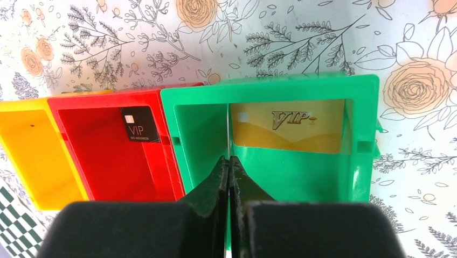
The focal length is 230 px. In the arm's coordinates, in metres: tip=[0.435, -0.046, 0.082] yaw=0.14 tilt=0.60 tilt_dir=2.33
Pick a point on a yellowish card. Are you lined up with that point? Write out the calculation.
Yellowish card: pixel (294, 126)
Where the gripper would land if lowered vertically: (253, 130)
Offset right in the image ≈ 0.032 m
Offset up in the image ≈ 0.008 m
Image right, in the arm's axes = (cos(yaw), sin(yaw)) = (cos(0.14), sin(0.14)) = (0.990, 0.140)
Image up, in the arm's axes = (-sin(yaw), cos(yaw)) = (-0.140, 0.990)
Move = offset right × image right + offset up × image up = 0.032 × (0.990, 0.140) + 0.008 × (-0.140, 0.990) = (0.031, 0.012) m
Target = tip + move = (0.435, -0.046) + (0.031, 0.012) = (0.466, -0.034) m
Length of the move = √(0.031² + 0.012²) = 0.033 m
Lined up (within 0.02 m)? 0.033 ≥ 0.02, so no
